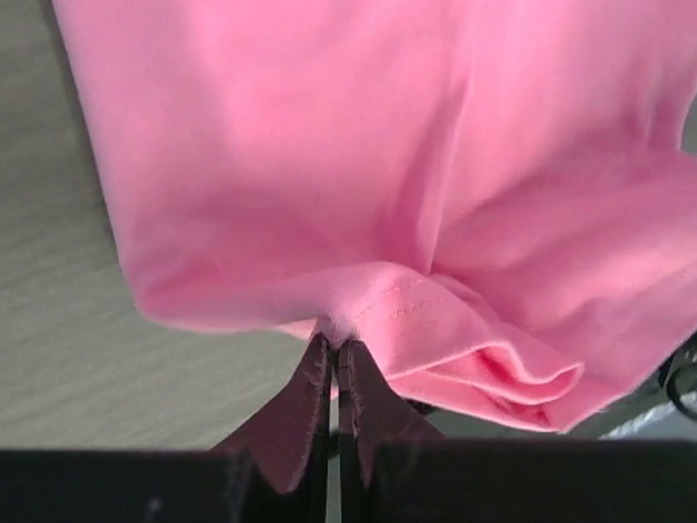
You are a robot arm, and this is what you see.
Can you tell me whether pixel column 696, row 380 or the pink t-shirt @ column 397, row 136 is closer to the camera? -> The pink t-shirt @ column 397, row 136.
Along the camera's viewing axis, how much farther is pixel column 494, row 408 than pixel column 236, row 191? No need to be exact. -> 4 cm.
which one is more distant pixel column 85, row 109 or pixel column 525, row 279 -> Pixel column 525, row 279.
Judge whether pixel column 674, row 414 lies more than 20 cm away from the camera. Reply YES or NO. -> YES.
I'd like the distance from the camera to pixel column 506, row 57. No need to be exact. -> 20 cm.
Pixel column 525, row 279 from the pink t-shirt @ column 397, row 136, distance? No need to be exact. -> 7 cm.
